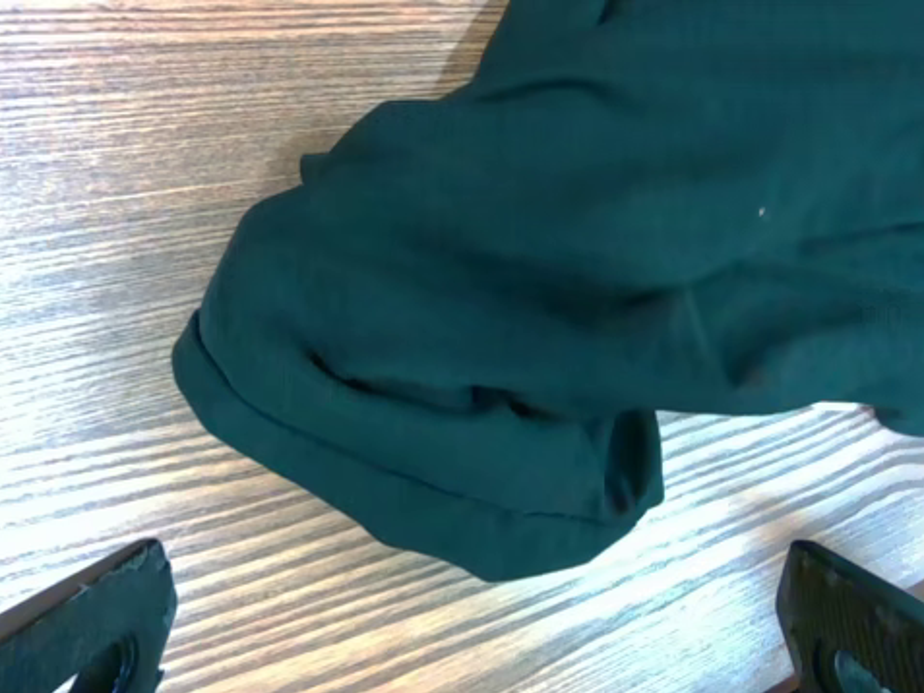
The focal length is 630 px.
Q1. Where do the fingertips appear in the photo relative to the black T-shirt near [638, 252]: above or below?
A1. below

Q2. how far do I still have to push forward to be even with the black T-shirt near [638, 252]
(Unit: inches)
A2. roughly 6.2 in

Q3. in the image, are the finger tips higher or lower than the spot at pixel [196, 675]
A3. higher

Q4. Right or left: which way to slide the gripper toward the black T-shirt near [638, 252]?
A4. right

